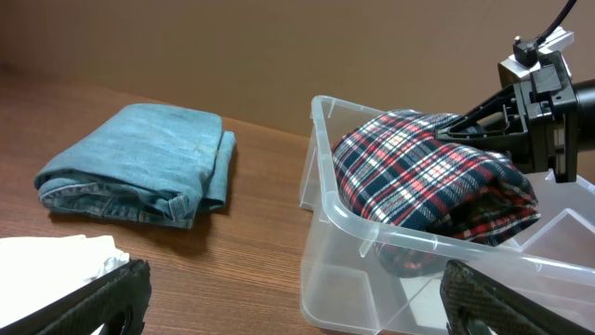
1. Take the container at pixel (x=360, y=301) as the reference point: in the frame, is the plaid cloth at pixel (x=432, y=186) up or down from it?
up
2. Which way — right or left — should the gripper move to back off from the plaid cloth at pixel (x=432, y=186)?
left
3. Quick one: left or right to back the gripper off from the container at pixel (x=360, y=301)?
left
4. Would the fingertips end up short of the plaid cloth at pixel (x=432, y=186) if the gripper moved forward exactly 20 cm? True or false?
false
